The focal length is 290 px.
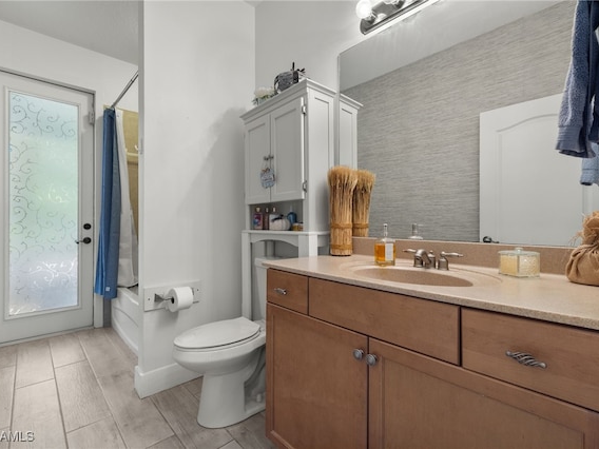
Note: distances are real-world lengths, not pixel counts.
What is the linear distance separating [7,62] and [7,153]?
2.52 ft

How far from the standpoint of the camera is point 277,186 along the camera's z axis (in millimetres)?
1775

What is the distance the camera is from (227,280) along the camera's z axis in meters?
2.18

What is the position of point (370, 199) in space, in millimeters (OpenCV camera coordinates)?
(392, -137, 1587)

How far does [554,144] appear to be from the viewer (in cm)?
102

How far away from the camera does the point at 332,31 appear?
1771mm

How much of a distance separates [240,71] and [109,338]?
260 cm

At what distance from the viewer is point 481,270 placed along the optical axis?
1.11 metres

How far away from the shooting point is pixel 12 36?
8.04ft

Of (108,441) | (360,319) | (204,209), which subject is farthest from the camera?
(204,209)

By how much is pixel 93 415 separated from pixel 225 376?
2.47 feet

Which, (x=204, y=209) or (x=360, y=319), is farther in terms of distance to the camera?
(x=204, y=209)

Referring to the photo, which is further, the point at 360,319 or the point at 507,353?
the point at 360,319

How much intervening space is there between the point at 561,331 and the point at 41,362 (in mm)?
3025

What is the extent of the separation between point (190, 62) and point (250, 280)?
159cm

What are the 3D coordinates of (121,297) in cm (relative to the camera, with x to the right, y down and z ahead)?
(-158, 65, 254)

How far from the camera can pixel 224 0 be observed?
7.16 feet

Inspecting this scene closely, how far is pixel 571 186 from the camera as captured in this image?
1005mm

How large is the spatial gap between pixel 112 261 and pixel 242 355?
5.71 feet

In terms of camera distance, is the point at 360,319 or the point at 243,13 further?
the point at 243,13

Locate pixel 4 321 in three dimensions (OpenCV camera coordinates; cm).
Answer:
(-251, 83, 243)

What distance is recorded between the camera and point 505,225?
114 cm

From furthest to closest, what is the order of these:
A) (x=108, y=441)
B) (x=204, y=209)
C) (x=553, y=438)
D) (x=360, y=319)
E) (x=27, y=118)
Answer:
1. (x=27, y=118)
2. (x=204, y=209)
3. (x=108, y=441)
4. (x=360, y=319)
5. (x=553, y=438)
